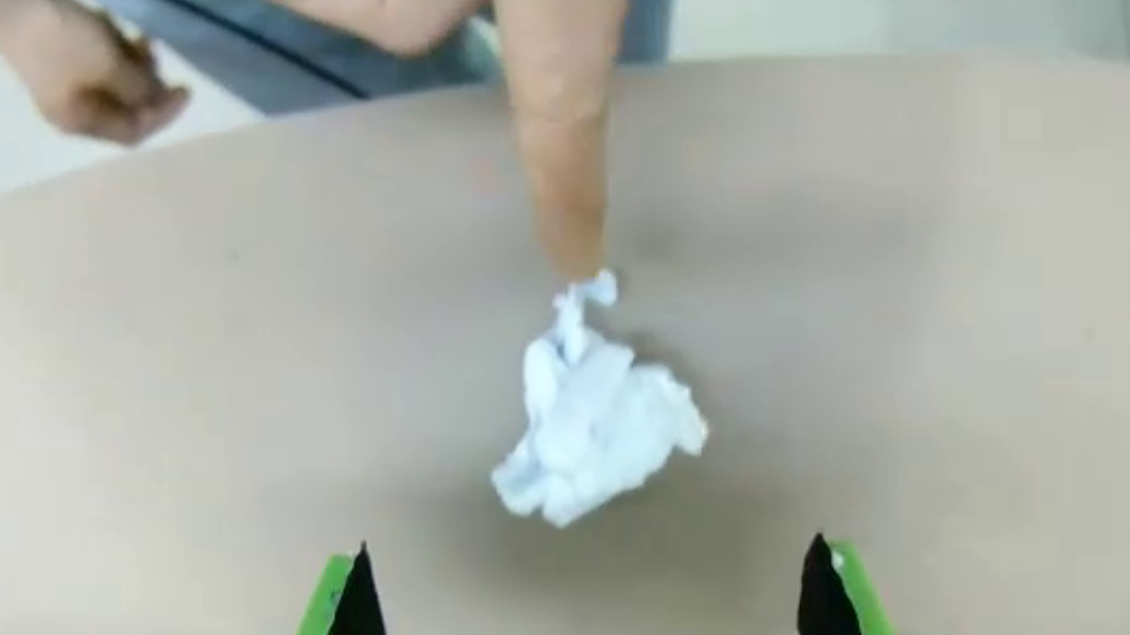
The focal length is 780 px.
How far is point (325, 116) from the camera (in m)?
0.256
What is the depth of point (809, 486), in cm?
22.7
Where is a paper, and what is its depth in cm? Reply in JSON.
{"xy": [608, 418], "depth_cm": 19.4}
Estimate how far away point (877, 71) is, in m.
0.223
